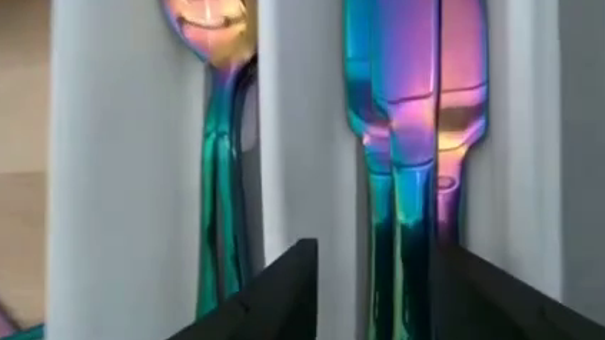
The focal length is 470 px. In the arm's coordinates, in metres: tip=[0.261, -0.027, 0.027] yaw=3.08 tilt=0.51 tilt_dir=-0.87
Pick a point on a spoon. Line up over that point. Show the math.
Spoon: pixel (209, 13)
Spot straight below the gripper: (401, 239)
Error right in the image ≈ -0.061 m
Error up in the image ≈ 0.070 m
Image right, in the arm's axes = (cos(yaw), sin(yaw)) = (cos(3.08), sin(3.08)) = (-0.998, 0.062)
Image up, in the arm's axes = (-sin(yaw), cos(yaw)) = (-0.062, -0.998)
Move = error right · image right + error up · image up = -0.061 · (-0.998, 0.062) + 0.070 · (-0.062, -0.998) = (0.057, -0.074) m
New position = tip + move = (0.261, -0.027) + (0.057, -0.074) = (0.318, -0.101) m
Distance to move = √(0.057² + (-0.074)²) = 0.093 m
Lined up already (within 0.02 m)? 0.093 ≥ 0.02, so no
